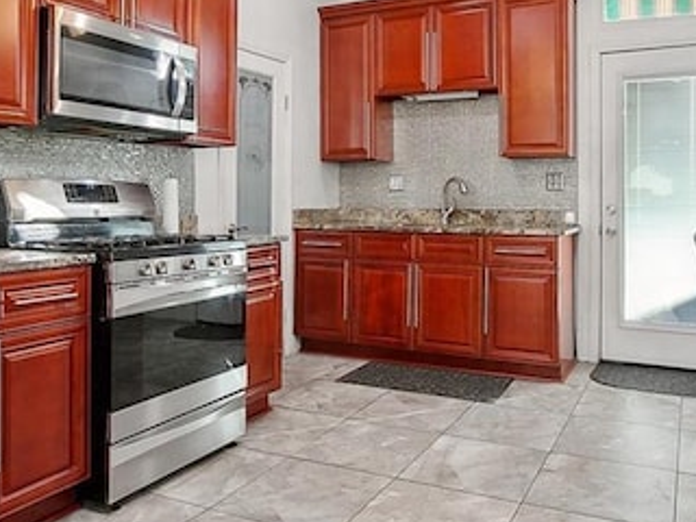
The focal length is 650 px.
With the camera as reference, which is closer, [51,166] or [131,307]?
[131,307]

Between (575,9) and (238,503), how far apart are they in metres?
3.62

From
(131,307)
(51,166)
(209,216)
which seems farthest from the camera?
(209,216)

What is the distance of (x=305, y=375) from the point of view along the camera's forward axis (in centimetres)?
417

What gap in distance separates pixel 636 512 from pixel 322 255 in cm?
272

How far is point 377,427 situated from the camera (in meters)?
3.21

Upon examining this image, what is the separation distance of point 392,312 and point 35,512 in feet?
8.11

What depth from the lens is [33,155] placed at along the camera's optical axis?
9.41 feet

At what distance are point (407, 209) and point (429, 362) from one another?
1.16 m

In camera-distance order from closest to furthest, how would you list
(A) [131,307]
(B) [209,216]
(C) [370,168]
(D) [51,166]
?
(A) [131,307] < (D) [51,166] < (B) [209,216] < (C) [370,168]

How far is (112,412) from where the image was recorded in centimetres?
241

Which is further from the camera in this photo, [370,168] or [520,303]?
[370,168]

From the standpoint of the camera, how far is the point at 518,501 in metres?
2.40

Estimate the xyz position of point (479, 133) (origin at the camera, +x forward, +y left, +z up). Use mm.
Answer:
(4574, -957, 920)

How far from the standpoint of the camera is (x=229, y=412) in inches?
116

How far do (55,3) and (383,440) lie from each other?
228cm

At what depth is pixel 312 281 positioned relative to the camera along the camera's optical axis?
15.1ft

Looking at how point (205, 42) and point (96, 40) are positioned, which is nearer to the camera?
point (96, 40)

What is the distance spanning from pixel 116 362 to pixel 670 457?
7.49 ft

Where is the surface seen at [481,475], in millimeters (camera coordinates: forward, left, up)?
(2635, -544, -851)

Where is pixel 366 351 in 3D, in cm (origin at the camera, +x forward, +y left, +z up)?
(454, -14, -61)

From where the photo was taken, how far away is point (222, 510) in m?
2.40

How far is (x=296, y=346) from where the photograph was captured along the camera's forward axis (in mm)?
4755
